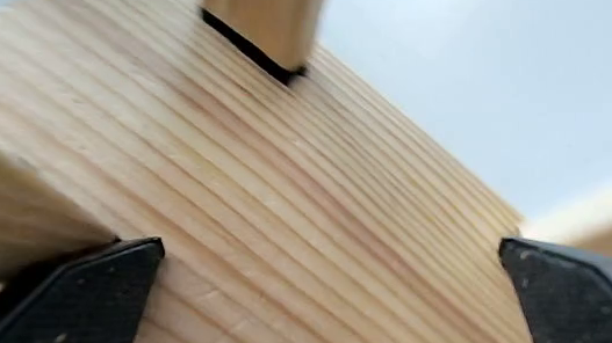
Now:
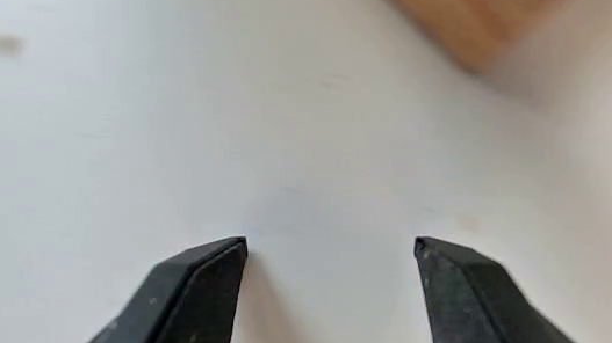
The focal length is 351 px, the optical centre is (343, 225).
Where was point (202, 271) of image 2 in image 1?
on the gripper
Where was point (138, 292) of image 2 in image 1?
on the gripper
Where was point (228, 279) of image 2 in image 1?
on the gripper
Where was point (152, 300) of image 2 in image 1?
on the gripper
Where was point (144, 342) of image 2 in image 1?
on the gripper
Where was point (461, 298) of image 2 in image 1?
on the gripper
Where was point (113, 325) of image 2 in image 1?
on the gripper
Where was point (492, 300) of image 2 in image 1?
on the gripper
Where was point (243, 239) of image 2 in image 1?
on the gripper
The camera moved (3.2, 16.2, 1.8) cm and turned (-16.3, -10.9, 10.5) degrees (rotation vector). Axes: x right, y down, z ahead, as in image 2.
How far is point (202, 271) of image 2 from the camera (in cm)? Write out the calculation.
In image 1: it moves with the camera, so can't triangulate
Depth ≈ 7.3 cm
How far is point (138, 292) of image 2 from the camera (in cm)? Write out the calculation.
In image 1: it moves with the camera, so can't triangulate
Depth ≈ 6.5 cm
